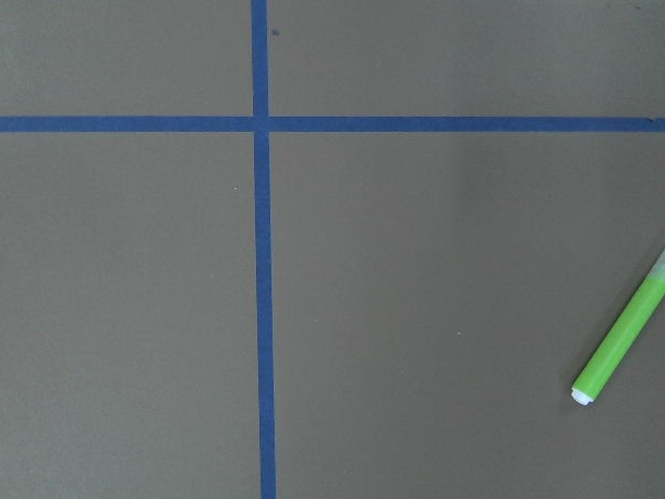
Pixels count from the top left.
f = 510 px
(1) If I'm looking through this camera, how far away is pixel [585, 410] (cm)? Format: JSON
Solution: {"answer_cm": 35}
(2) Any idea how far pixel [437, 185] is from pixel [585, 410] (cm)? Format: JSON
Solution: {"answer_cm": 19}
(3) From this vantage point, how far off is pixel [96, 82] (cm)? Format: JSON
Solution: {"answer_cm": 32}
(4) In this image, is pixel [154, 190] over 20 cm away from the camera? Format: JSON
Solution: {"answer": true}
